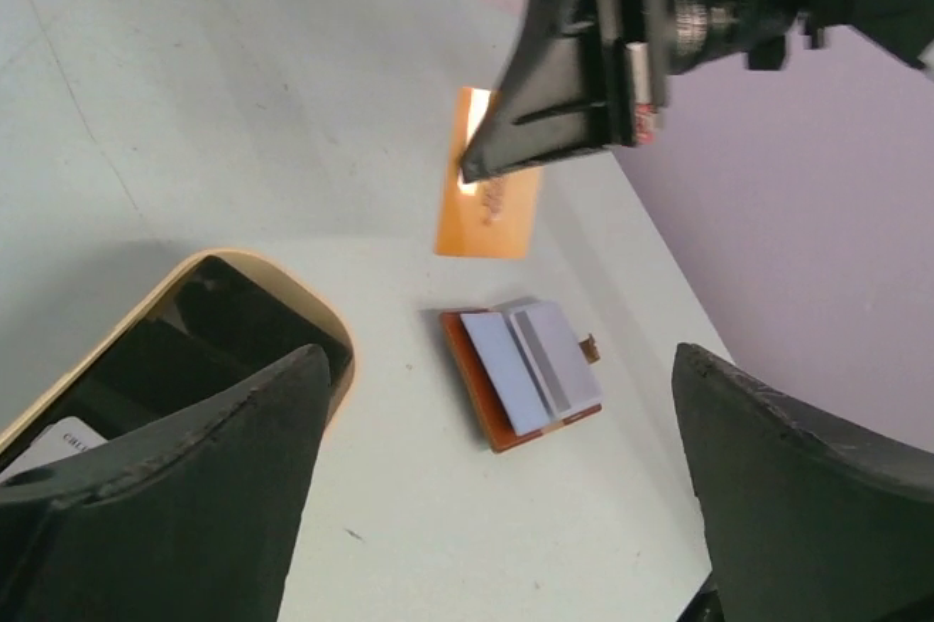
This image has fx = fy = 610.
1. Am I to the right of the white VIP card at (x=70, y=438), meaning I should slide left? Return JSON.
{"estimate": true}
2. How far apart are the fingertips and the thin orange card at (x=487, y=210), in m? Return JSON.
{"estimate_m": 0.172}
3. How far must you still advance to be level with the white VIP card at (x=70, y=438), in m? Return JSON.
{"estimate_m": 0.019}
